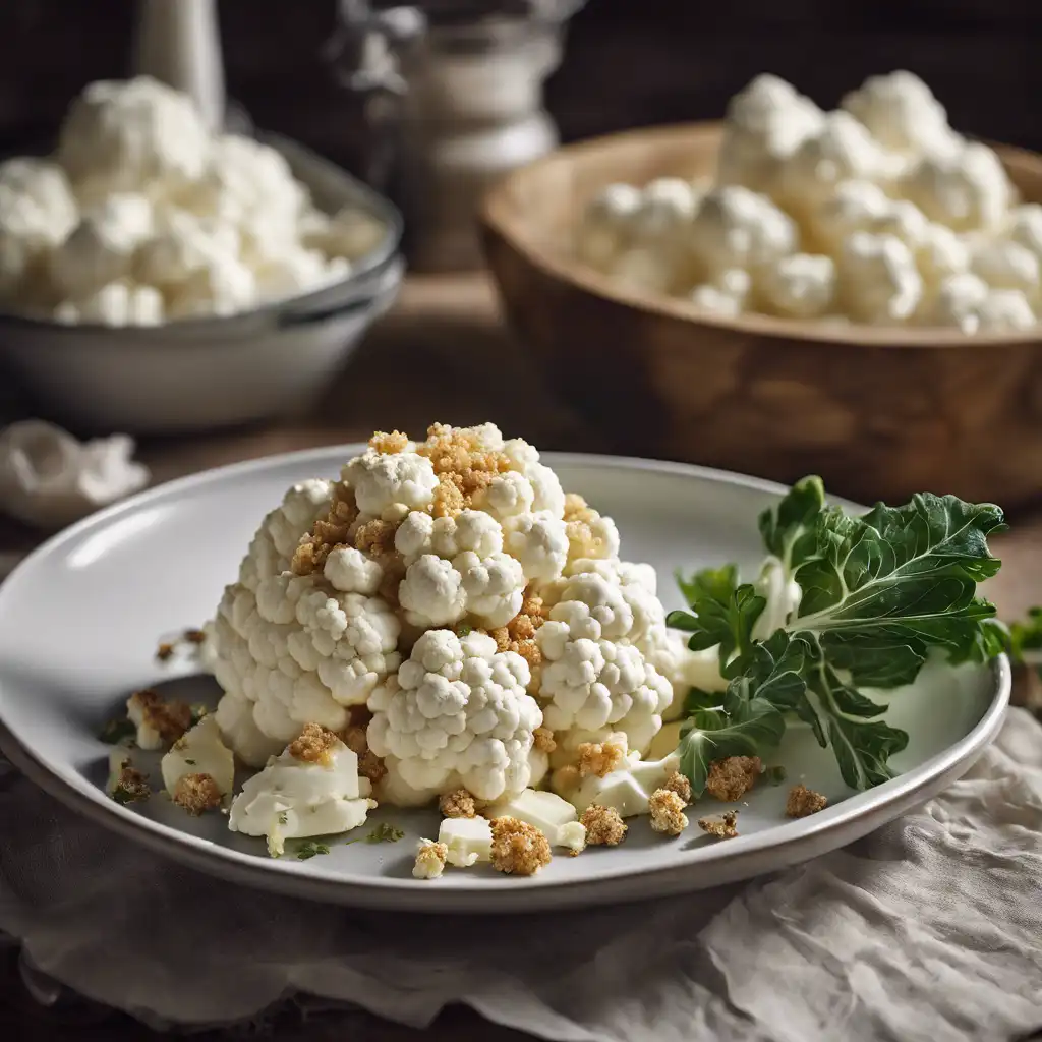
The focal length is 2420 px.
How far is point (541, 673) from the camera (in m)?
0.634
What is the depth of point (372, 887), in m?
0.563
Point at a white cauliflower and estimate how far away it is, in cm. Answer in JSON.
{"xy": [598, 663], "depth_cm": 62.8}
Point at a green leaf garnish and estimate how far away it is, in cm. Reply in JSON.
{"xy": [838, 624], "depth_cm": 64.5}
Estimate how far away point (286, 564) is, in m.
0.646
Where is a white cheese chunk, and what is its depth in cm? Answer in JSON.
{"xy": [200, 757], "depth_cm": 62.4}
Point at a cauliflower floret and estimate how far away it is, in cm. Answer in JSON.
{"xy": [458, 717], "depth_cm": 61.0}
